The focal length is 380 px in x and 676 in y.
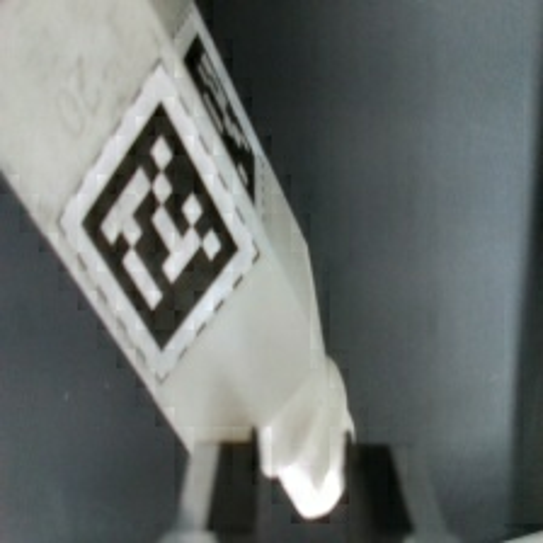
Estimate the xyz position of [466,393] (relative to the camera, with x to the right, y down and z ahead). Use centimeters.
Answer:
(6.0, 2.2, 12.0)

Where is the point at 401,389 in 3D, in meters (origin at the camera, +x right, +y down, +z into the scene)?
(0.039, 0.021, 0.119)

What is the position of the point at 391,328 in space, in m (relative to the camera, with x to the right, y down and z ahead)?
(0.034, 0.010, 0.113)

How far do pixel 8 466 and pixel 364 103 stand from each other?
0.121 meters

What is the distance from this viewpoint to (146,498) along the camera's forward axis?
124mm

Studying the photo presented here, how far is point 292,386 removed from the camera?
0.256ft

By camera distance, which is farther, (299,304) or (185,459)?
(185,459)

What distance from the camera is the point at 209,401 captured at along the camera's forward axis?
3.07 inches

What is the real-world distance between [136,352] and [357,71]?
0.204 ft

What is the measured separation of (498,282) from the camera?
110 mm

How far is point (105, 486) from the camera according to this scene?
0.399ft

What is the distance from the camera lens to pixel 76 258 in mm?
68

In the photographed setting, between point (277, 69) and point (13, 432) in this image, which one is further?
point (13, 432)

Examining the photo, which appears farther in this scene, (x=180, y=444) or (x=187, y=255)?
(x=180, y=444)

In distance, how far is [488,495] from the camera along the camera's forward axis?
132 mm

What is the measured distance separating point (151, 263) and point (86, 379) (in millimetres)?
56

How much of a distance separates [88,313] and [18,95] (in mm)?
52

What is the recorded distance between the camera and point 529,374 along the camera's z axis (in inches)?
4.70

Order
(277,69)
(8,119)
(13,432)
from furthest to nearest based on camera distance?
(13,432) → (277,69) → (8,119)

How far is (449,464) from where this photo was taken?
12.7 centimetres

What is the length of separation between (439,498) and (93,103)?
124 mm

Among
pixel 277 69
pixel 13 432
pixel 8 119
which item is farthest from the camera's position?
pixel 13 432
